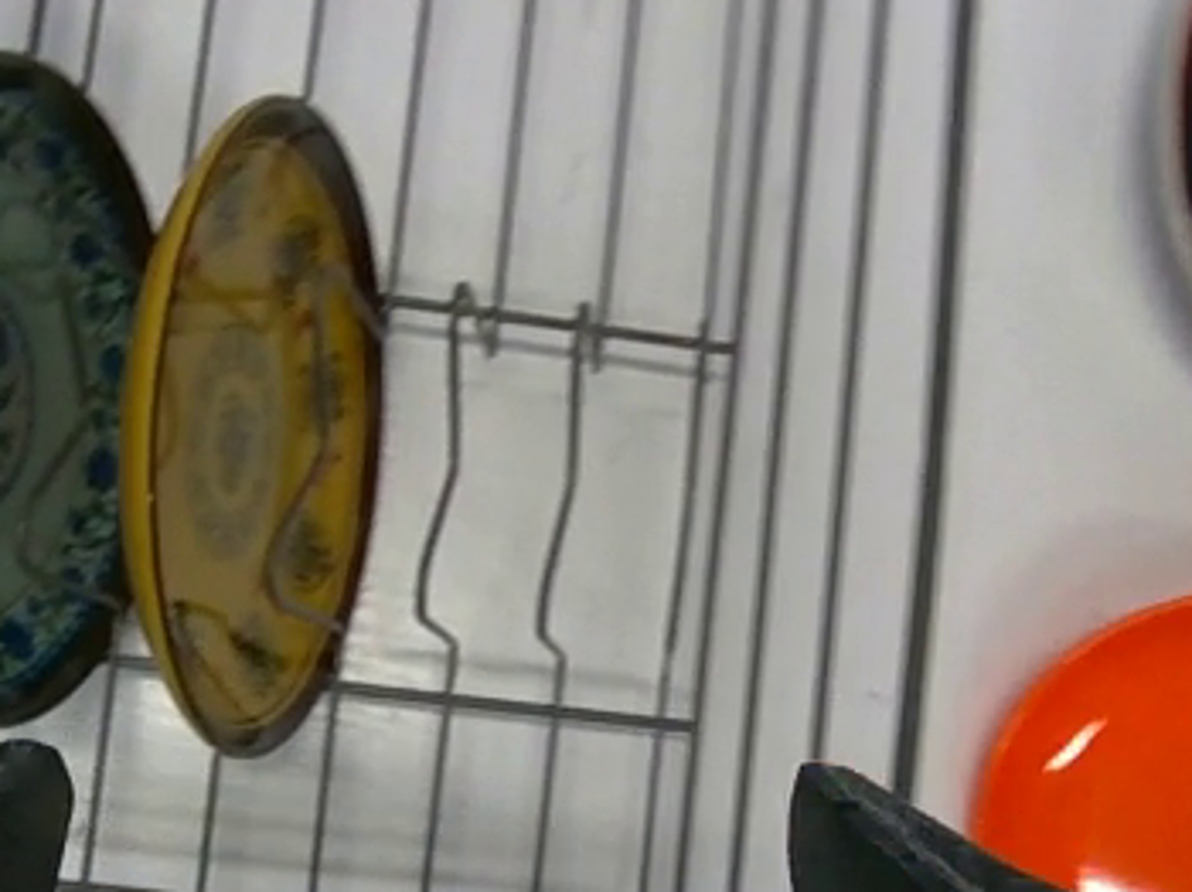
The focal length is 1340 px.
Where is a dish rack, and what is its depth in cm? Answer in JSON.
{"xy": [498, 880], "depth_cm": 38.8}
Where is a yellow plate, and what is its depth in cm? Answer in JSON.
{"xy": [257, 348], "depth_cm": 32.0}
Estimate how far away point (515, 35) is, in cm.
40.7
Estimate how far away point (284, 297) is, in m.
0.33
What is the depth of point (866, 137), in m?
0.42
